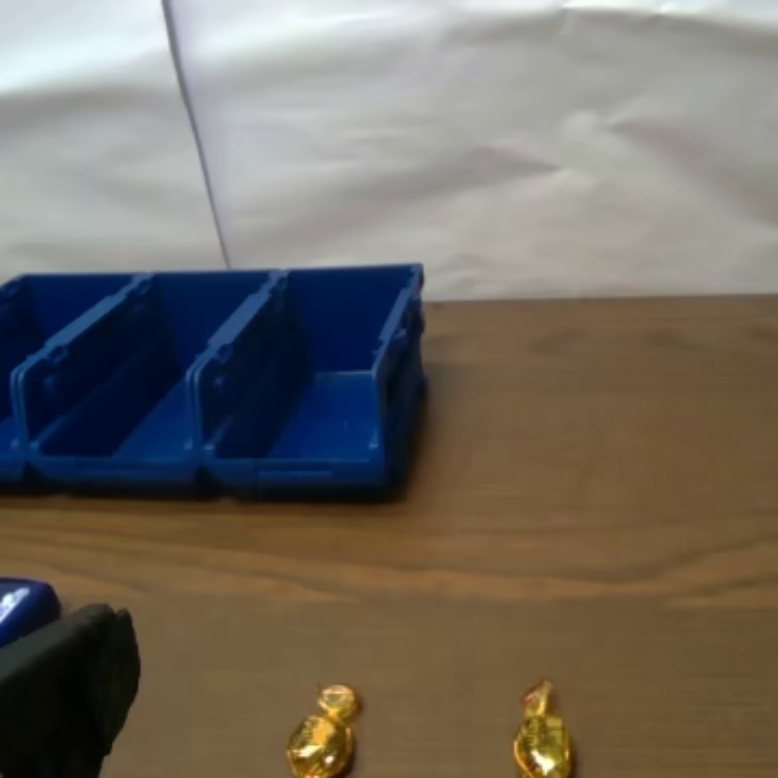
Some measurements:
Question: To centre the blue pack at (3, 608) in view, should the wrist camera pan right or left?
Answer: left

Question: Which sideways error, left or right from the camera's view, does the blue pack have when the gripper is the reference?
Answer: left

